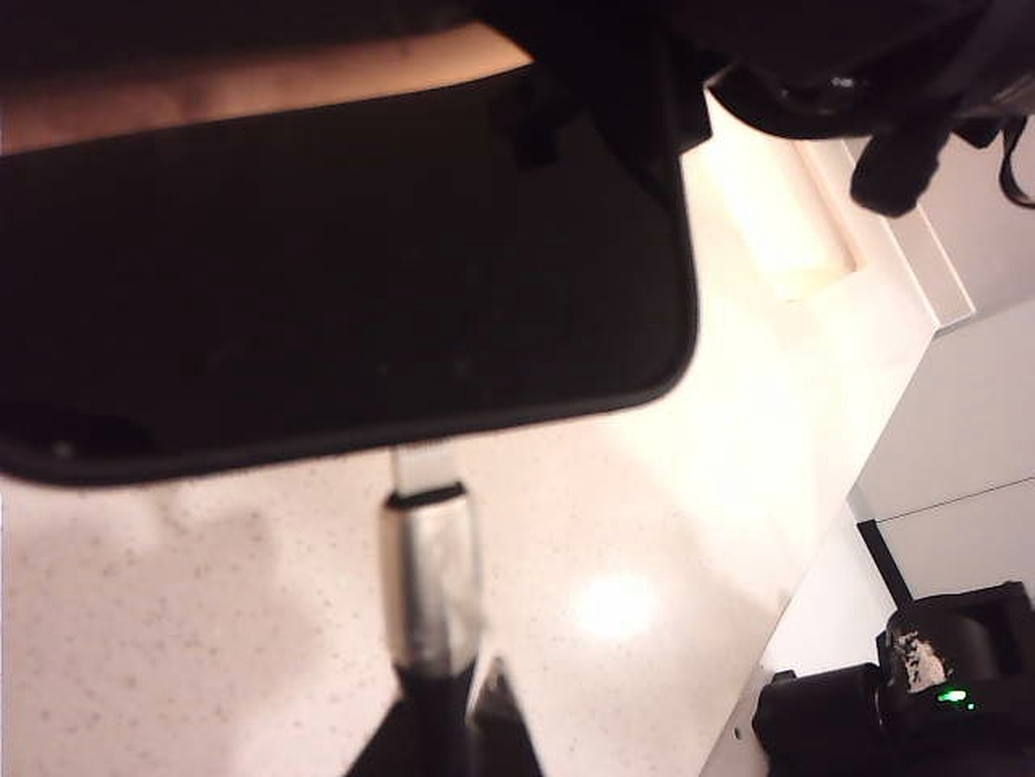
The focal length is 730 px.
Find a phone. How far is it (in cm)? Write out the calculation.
Position in the image: (322, 258)
Opposite edges: (308, 110), (360, 451)
Apparent size = sqrt((360 - 308)**2 + (451 - 110)**2) = 345 px
True size ~ 3.2 cm
Depth = focal length * true size / apparent size = 730 * 3.2 / 345 = 6.8 cm
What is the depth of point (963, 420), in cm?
203.7
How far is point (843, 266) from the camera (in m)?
0.804
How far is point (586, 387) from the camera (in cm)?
8.1
